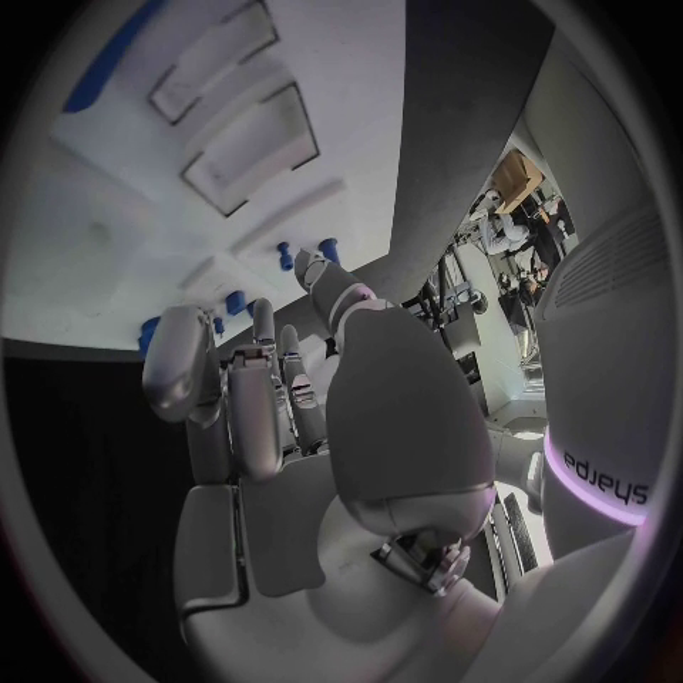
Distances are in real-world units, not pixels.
Between the spot at pixel (505, 407) and the spot at pixel (290, 229), the distance is 156.6 inches.
A string stretched from the spot at pixel (427, 185) to the spot at pixel (433, 225) would measure 3.9 inches.
The distance between the lens and the spot at pixel (278, 216) is 5.5 inches.
By my estimate, the spot at pixel (290, 229) is 6.0 inches from the camera.
